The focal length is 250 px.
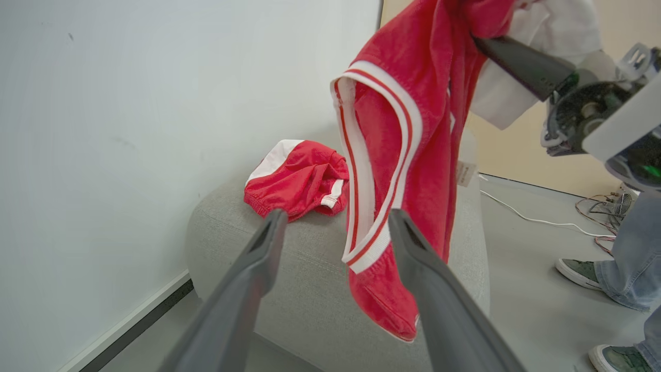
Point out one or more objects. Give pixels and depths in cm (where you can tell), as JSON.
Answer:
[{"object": "grey seat", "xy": [310, 294], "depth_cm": 38.3}, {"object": "rest dangles", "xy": [403, 155]}, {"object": "clothing", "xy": [299, 176], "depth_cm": 45.1}]

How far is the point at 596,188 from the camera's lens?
1.277 m

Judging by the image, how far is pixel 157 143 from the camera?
1.612 ft

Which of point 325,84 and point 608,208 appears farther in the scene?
point 608,208

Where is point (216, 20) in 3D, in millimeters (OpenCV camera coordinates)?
(-246, -382, 525)

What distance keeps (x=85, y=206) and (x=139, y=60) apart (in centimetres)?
26.7

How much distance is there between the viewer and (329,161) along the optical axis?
0.481 meters

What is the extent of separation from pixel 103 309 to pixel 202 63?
1.780ft

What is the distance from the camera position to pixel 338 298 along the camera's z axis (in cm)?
36.7

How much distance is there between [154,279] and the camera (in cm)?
56.9

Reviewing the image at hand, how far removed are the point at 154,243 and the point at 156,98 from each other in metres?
0.306

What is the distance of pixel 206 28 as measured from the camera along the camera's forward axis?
511 millimetres

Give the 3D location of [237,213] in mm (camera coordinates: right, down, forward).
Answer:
(-167, 28, 451)

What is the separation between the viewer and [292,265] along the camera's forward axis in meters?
0.394

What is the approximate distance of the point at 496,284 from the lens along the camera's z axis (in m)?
0.791

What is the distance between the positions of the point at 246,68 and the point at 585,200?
1.792 meters

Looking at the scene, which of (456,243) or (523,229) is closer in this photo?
(456,243)

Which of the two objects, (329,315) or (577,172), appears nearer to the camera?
(329,315)
